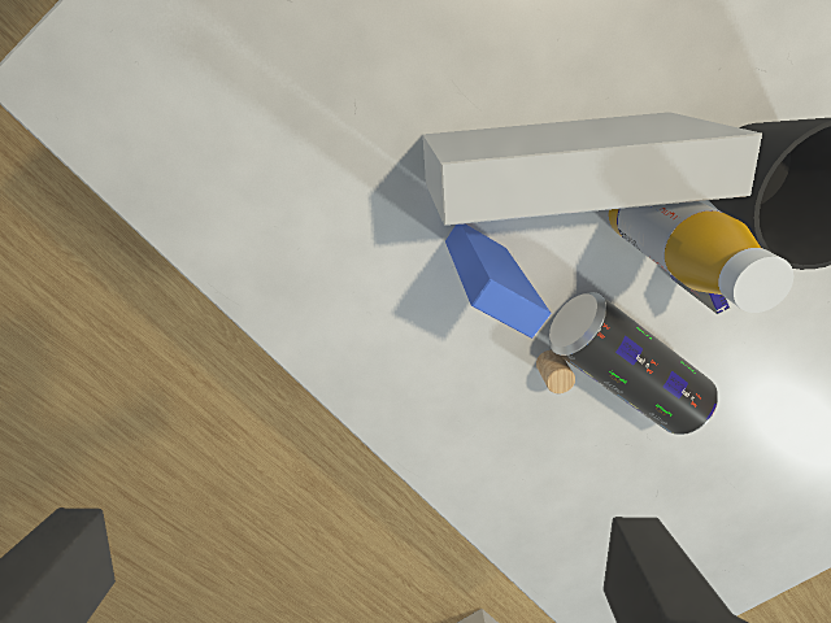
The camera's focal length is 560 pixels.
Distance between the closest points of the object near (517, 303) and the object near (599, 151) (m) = 0.03
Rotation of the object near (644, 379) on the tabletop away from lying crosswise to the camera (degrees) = 38
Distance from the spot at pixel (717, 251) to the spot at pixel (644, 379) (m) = 0.14
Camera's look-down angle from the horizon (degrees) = 64
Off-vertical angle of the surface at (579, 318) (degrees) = 0
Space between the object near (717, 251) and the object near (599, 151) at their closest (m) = 0.01
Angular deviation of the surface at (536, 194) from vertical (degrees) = 90
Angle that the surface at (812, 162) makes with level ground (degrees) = 80
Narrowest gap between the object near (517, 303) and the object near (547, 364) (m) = 0.09
